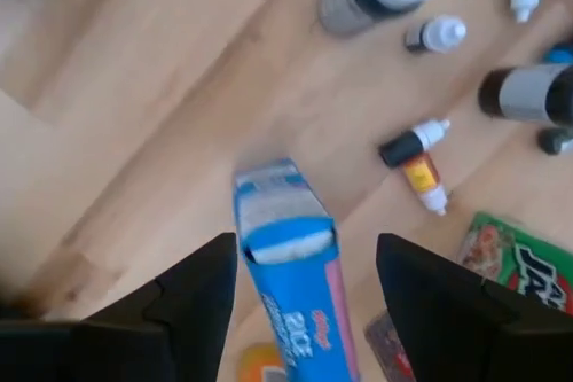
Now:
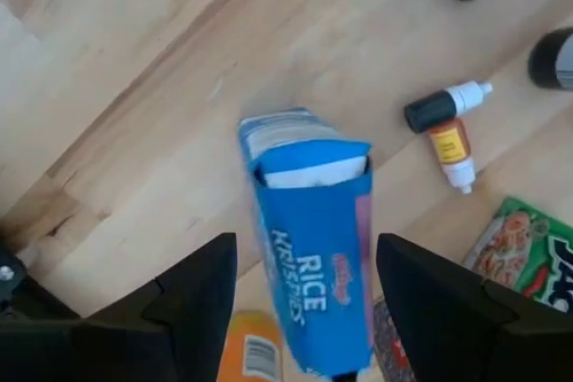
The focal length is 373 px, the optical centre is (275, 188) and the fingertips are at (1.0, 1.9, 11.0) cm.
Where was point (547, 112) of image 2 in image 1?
[499, 137]
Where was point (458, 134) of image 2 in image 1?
[427, 167]
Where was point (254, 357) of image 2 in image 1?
out of view
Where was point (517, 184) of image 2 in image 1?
[484, 200]
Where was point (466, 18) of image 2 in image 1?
[421, 68]
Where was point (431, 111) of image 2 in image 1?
[401, 150]
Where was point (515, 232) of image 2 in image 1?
[487, 243]
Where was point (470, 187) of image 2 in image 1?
[444, 209]
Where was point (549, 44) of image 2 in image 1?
[492, 81]
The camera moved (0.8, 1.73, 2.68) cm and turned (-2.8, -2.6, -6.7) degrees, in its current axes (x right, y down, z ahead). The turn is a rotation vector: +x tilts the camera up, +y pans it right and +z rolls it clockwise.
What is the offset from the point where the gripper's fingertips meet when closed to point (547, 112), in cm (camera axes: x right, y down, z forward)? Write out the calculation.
Match in image 1: (499, 137)
Lens distortion: small
Corrected for the turn = (499, 137) rotated by (2.8, 2.6, 6.7) degrees = (530, 145)
Disparity in y = 145 - 112 = 33 px
Pixels from centre = 145 - 188 = -43 px
Depth = (focal length * move down - pixels from centre * move ahead) / disparity = (373 * 1.73 - (-43) * 2.68) / 33 = (645.29 - (-115.24)) / 33 = 760.53 / 33 = 23.0 cm
Right of the camera: about 17.0 cm
Down from the camera: about -4.7 cm
Offset = (right, down, depth) - fingertips = (17.0, -4.7, 23.0) - (1.0, 1.9, 11.0) = (16.0, -6.6, 12.0) cm
Between the fingers? no
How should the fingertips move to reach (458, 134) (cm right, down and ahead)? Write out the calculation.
Match in image 1: (427, 167)
Lens distortion: small
Corrected for the turn = (427, 167) rotated by (2.8, 2.6, 6.7) degrees = (450, 167)
Disparity in y = 167 - 134 = 33 px
Pixels from centre = 167 - 188 = -21 px
Depth = (focal length * move down - pixels from centre * move ahead) / disparity = (373 * 1.73 - (-21) * 2.68) / 33 = (645.29 - (-56.28)) / 33 = 701.57 / 33 = 21.3 cm
Right of the camera = (x - centre x) * depth / focal length = (458 - 275) * 21.3 / 373 = 10.5 cm
Down from the camera = (y - centre y) * depth / focal length = (134 - 188) * 21.3 / 373 = -3.1 cm
Offset = (right, down, depth) - fingertips = (10.5, -3.1, 21.3) - (1.0, 1.9, 11.0) = (9.5, -5.0, 10.3) cm
Between the fingers? no
